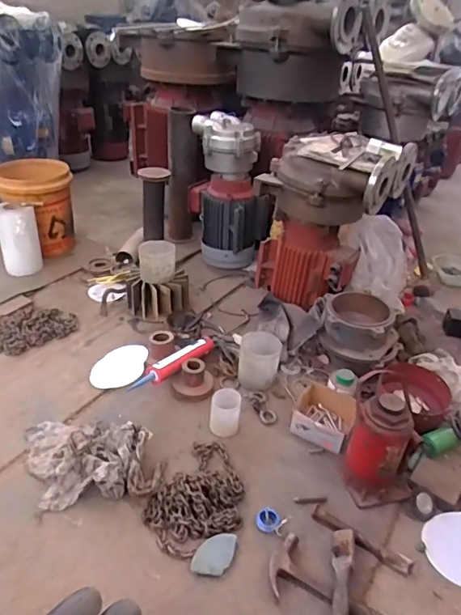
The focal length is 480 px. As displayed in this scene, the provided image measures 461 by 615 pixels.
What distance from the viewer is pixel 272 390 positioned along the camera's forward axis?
1482mm

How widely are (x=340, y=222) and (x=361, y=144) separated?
263mm

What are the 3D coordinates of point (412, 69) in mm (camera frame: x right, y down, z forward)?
(901, -1178, 2405)

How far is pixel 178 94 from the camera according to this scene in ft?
7.815

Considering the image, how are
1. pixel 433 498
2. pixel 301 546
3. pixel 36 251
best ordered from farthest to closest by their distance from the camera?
pixel 36 251
pixel 433 498
pixel 301 546

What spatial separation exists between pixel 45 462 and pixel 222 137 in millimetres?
1332

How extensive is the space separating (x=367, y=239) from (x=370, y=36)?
0.925 meters

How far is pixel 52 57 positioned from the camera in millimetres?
2500

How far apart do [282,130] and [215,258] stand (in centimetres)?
63.8

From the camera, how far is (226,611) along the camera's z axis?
89.0cm

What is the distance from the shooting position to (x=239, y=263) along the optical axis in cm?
208.1

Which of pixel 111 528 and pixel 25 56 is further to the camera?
pixel 25 56

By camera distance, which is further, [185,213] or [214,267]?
[185,213]

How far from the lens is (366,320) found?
5.170 ft

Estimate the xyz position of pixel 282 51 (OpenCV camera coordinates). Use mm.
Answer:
(205, -1006, 1905)

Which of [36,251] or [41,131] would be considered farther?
[41,131]

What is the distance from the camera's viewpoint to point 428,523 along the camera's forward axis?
1.101 meters

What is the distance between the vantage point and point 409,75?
2431 millimetres

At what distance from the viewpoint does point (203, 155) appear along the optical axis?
1957 millimetres

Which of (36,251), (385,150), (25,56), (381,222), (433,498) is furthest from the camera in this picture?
(25,56)

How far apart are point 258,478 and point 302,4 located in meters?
1.712

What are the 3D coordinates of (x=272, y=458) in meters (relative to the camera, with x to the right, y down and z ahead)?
(0.108, 0.384, 1.234)

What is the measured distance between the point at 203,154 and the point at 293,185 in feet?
2.095
